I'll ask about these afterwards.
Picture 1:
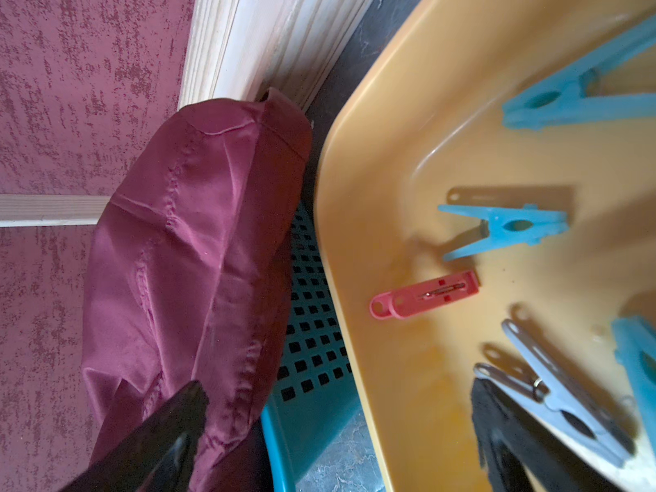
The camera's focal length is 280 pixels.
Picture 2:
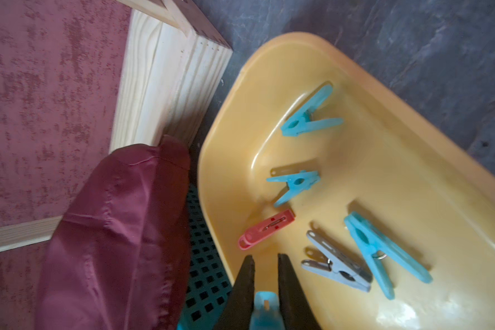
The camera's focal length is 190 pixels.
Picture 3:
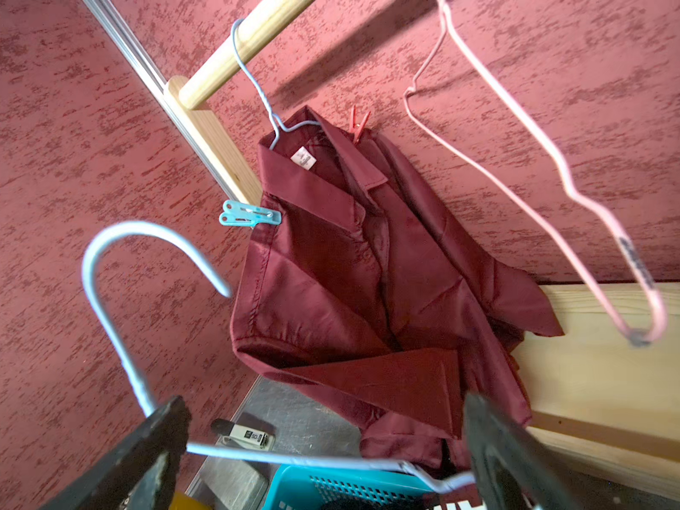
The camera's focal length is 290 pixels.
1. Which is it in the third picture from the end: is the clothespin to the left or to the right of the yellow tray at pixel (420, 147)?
right
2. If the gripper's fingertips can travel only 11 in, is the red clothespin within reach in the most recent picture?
no
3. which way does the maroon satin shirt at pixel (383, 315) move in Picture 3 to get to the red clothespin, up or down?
up
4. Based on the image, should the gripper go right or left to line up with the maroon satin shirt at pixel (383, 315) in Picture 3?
right
